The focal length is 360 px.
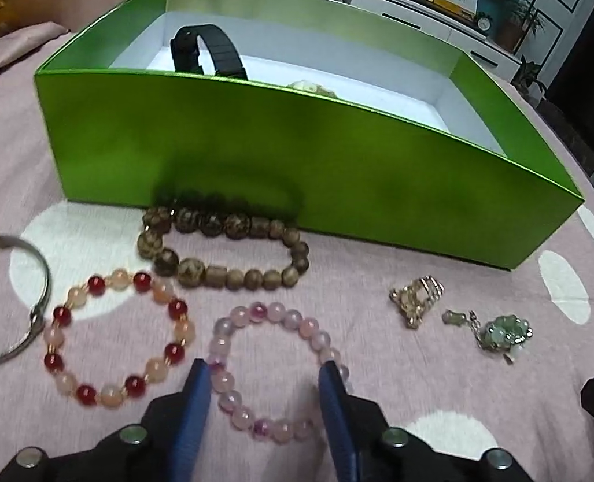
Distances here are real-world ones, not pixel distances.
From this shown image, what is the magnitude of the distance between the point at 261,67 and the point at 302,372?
0.253m

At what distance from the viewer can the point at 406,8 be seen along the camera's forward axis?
1.551 metres

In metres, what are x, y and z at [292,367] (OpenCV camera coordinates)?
(-0.001, 0.049, 0.133)

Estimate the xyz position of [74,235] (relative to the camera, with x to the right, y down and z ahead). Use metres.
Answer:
(-0.102, -0.005, 0.142)

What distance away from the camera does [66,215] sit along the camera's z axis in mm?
147

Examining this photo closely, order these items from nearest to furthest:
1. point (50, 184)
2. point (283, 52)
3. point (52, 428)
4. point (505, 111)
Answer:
point (52, 428) < point (50, 184) < point (505, 111) < point (283, 52)

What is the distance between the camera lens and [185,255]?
0.499ft

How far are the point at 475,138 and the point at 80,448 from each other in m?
0.327

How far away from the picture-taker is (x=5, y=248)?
4.97 inches

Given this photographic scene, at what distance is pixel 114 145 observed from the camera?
5.09 inches

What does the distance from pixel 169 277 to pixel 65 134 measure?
0.078 m

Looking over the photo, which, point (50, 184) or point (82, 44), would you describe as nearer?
point (82, 44)

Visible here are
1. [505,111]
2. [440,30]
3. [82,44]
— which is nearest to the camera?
[82,44]

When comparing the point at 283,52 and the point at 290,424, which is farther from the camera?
the point at 283,52

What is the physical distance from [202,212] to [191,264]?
0.103ft

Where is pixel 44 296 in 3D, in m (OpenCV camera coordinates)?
(-0.103, 0.020, 0.118)

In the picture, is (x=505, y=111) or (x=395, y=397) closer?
(x=395, y=397)

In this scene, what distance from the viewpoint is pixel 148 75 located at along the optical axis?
0.107 m

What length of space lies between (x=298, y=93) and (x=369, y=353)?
0.356ft

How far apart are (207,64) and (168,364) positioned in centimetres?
24.6

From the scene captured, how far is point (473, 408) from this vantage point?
0.466 feet

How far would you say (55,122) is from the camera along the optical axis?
0.115 meters

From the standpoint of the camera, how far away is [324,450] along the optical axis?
0.380ft
